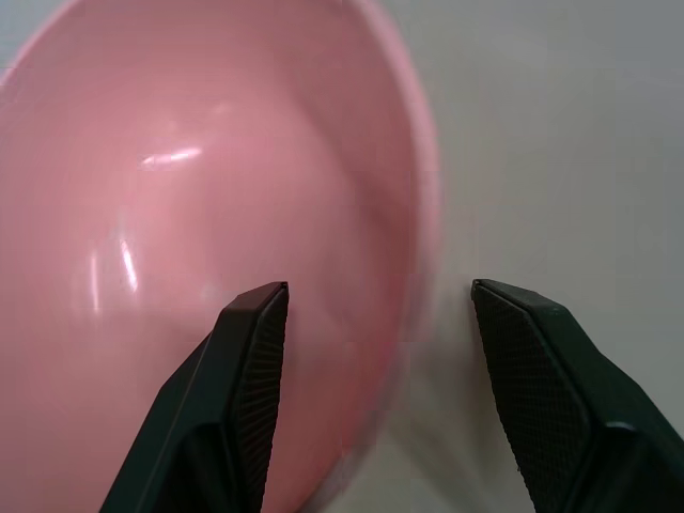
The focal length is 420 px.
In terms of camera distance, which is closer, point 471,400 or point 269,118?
point 471,400

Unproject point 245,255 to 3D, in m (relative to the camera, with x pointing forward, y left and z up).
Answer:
(0.130, 0.030, 0.001)

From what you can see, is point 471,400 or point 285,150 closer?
point 471,400

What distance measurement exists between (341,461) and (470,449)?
28 mm

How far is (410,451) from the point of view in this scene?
9.4 centimetres

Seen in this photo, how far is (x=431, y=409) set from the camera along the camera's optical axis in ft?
0.313

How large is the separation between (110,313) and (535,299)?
13.3 cm

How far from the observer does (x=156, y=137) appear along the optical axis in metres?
0.149

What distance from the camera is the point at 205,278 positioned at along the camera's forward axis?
0.134 metres

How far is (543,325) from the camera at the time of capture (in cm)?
7.3

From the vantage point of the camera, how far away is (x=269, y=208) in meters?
0.130

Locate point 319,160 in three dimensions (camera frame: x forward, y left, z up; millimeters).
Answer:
(122, 7, 28)

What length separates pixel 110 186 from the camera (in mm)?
148

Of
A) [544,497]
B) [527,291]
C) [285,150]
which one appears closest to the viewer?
[544,497]

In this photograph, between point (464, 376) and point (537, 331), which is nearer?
point (537, 331)

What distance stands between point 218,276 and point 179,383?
0.224ft

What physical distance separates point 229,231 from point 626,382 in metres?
0.110

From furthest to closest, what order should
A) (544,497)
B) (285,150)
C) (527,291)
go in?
1. (285,150)
2. (527,291)
3. (544,497)

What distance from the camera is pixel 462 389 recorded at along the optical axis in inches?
3.73

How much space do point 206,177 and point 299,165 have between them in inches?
1.44

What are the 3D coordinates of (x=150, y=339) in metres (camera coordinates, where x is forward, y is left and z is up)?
(0.138, 0.063, -0.027)

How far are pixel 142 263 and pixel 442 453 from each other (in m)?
0.111

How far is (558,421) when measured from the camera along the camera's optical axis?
66 mm
